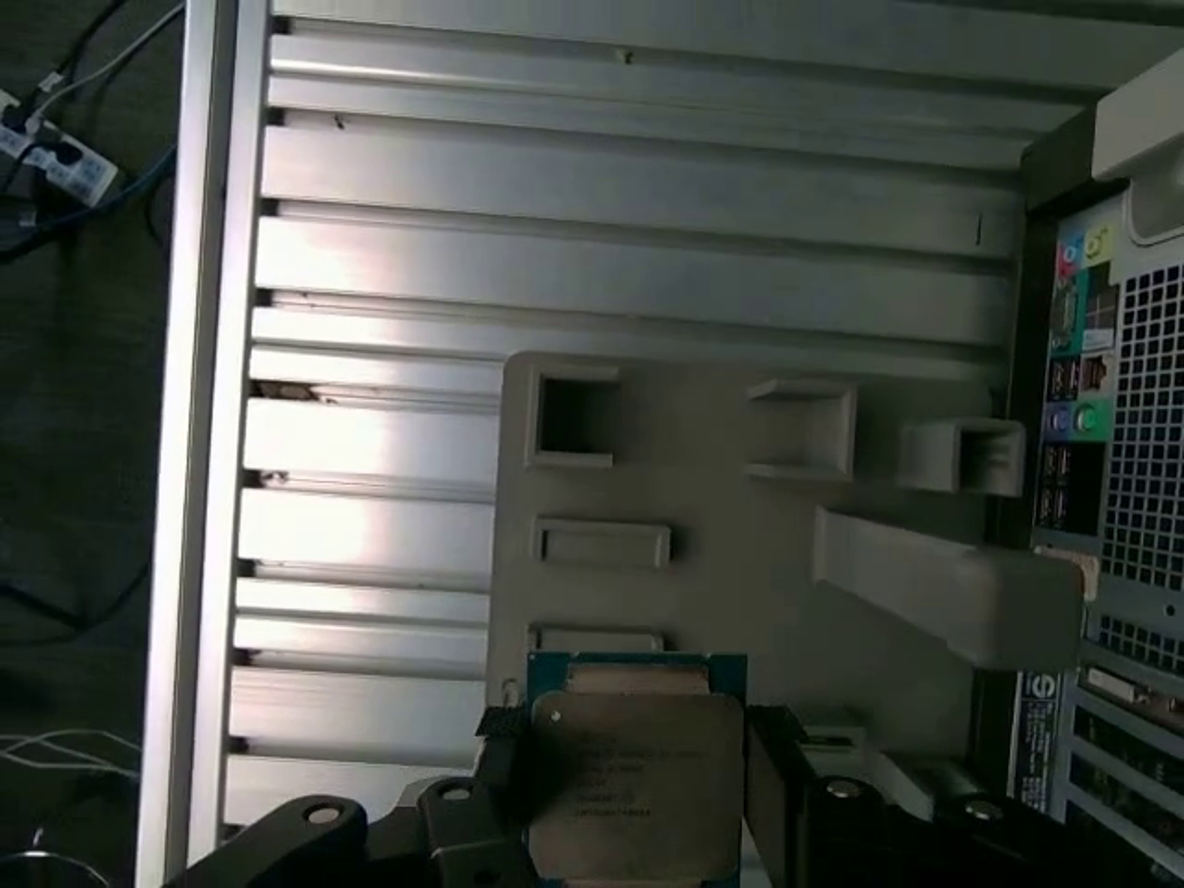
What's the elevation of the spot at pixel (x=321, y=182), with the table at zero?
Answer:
~0 cm
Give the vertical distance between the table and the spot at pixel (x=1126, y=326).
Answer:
~6 cm
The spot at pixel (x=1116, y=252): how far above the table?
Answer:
~5 cm
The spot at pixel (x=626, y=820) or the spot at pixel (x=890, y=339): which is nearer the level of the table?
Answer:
The spot at pixel (x=890, y=339)
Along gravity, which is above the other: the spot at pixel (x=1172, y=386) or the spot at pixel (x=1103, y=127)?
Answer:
The spot at pixel (x=1172, y=386)
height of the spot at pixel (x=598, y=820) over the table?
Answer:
~18 cm
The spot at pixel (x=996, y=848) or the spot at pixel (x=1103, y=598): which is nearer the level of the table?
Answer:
The spot at pixel (x=1103, y=598)
